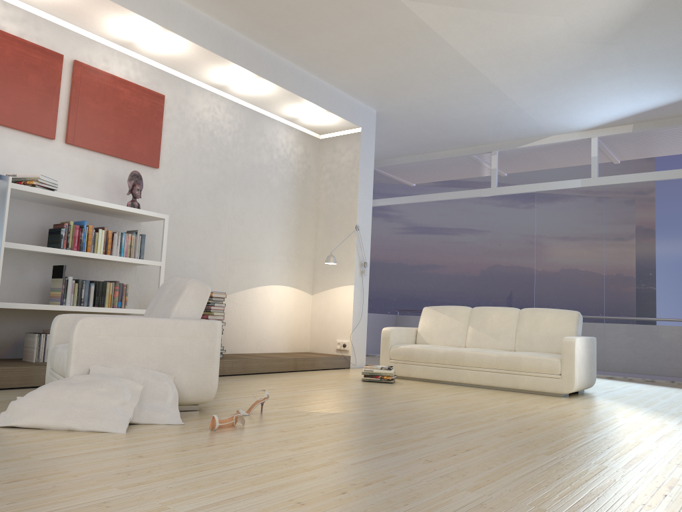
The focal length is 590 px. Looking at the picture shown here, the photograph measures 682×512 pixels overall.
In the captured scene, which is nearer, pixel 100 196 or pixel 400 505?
pixel 400 505

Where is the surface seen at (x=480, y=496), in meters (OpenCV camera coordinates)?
(0.51, 0.88, 2.18)

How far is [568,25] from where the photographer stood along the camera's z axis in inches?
227

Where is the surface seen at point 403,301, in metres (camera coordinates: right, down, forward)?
(1.52, 1.10, 14.23)

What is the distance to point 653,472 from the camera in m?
2.69

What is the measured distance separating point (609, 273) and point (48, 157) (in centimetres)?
722

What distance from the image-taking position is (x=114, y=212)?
5499mm

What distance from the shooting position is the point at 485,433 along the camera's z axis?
3486 mm

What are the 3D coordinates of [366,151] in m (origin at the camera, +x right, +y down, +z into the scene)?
(0.35, -1.44, 8.13)

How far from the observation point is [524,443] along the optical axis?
3.24m

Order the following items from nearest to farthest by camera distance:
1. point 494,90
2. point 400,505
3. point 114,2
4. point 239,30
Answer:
1. point 400,505
2. point 114,2
3. point 239,30
4. point 494,90

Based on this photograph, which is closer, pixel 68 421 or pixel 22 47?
pixel 68 421

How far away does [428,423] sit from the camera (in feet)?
12.3

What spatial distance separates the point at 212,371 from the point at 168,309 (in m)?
0.50

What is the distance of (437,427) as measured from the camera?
3.61 meters

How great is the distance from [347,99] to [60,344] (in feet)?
16.8

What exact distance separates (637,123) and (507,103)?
6.69 feet

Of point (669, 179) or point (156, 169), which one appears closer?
point (156, 169)

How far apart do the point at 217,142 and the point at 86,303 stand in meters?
2.60

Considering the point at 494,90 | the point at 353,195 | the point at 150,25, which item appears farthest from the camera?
the point at 353,195

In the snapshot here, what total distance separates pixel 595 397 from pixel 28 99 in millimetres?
5880

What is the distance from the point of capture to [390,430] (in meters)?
3.42

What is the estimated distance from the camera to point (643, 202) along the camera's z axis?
27.0 ft
